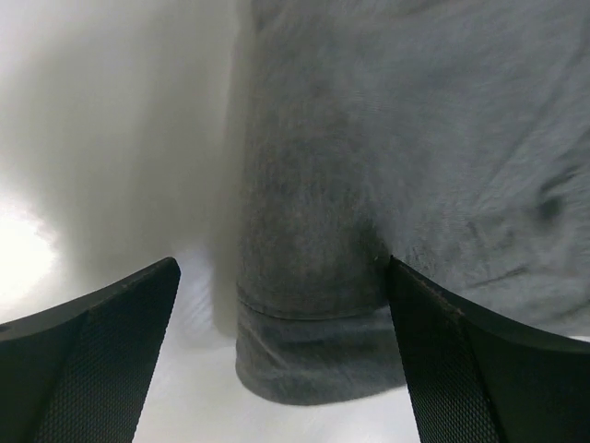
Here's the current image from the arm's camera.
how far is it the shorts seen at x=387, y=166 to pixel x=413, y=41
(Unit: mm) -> 48 millimeters or so.
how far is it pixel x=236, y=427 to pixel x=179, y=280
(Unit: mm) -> 97 millimeters or so.
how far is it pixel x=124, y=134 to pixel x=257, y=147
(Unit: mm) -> 48 millimeters or so.
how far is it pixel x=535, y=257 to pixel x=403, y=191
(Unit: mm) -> 94 millimeters or so.
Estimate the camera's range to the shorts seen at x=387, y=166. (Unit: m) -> The camera is 0.146 meters from the shorts seen at x=387, y=166.
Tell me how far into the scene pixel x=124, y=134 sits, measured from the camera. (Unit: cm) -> 13.0 centimeters, roughly.
